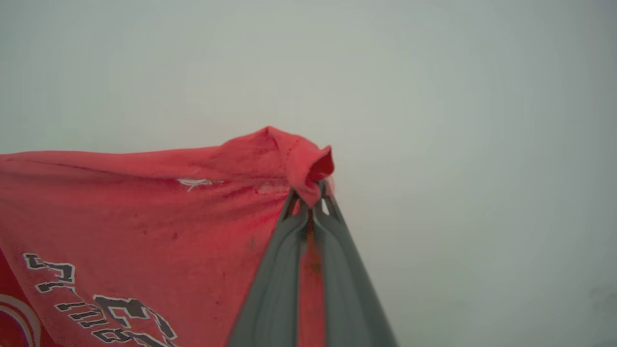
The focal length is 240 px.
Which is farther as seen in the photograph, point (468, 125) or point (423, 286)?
point (423, 286)

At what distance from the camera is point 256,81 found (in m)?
0.27

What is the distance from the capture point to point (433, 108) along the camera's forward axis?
0.25m

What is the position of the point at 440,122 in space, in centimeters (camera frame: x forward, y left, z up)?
(25.3, -14.5, 5.2)

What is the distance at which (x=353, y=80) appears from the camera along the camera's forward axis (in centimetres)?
25.6

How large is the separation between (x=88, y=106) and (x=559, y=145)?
0.59 m

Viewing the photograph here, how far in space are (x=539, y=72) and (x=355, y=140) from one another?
0.625 ft

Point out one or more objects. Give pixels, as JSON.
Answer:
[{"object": "garment", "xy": [145, 212]}]

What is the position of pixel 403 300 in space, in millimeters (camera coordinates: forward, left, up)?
(339, -140, -192)

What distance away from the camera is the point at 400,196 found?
28.8cm

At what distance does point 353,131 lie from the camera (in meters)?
0.27

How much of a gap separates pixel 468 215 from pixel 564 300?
0.20 meters

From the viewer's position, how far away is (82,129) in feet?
1.12

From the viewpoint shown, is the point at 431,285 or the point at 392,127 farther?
the point at 431,285

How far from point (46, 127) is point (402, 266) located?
0.58 m

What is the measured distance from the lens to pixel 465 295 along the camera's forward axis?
0.32 metres

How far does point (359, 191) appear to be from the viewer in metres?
0.30
